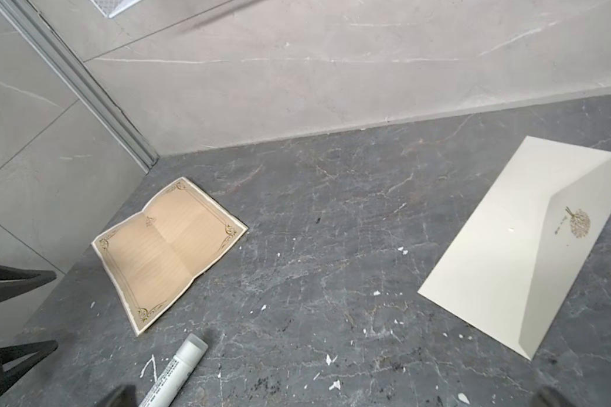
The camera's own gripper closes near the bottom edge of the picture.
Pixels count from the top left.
The white glue-stick tube seen at (190, 352) sits on which side of the fingers, left or right? Tell me briefly.

Should be left.

Is the gap between the fingertips and the envelope seen at (502, 276) smaller than 0.14m?

no

Where along the depth axis is the white glue-stick tube seen at (190, 352), counting from the camera? Round it. Tell me briefly.

Depth: 0.43m.

